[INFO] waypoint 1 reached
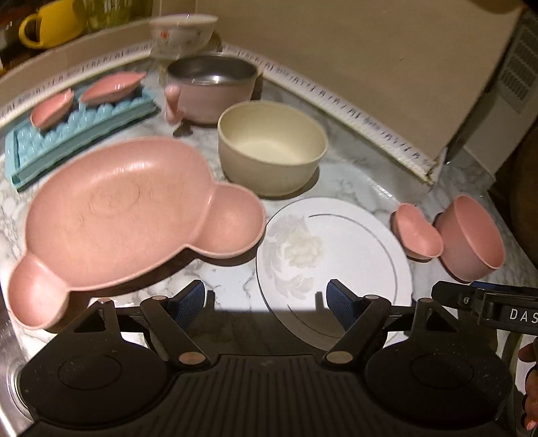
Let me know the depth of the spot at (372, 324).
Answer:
7.5 centimeters
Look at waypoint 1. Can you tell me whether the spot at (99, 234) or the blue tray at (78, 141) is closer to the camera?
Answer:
the spot at (99, 234)
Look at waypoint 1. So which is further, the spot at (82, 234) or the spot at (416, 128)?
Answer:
the spot at (416, 128)
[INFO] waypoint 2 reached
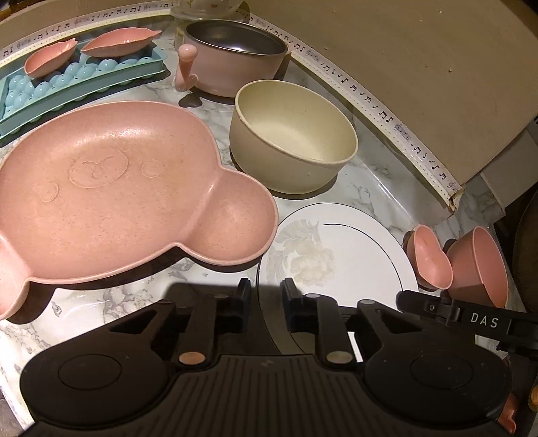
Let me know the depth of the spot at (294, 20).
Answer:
26.0 centimeters
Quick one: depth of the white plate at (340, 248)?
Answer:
20.5 centimeters
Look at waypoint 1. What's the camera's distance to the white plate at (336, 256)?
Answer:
23.6 centimeters
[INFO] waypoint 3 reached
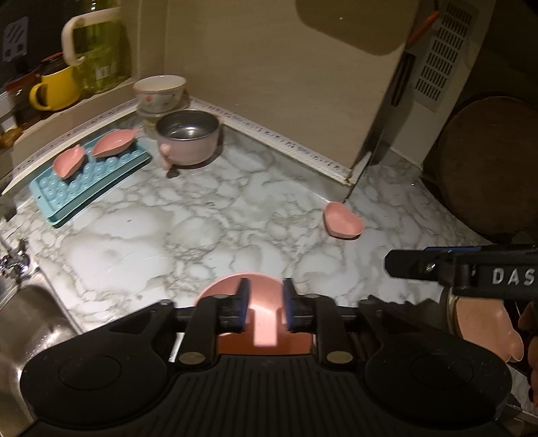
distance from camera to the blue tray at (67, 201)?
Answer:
32.3 centimeters
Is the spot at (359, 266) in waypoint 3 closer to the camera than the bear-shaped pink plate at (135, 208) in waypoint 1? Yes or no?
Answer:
no
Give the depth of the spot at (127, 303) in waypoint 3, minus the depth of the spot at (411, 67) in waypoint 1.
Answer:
7.2 centimeters
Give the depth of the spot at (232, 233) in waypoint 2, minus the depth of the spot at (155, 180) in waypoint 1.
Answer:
-7.3 centimeters
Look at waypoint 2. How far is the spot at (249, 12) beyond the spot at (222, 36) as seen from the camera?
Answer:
4.0 centimeters
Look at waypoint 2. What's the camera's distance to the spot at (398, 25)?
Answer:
17.7 centimeters
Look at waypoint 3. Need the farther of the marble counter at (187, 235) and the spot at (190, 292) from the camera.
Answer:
the marble counter at (187, 235)
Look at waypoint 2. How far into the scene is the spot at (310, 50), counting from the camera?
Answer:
27.3 centimeters
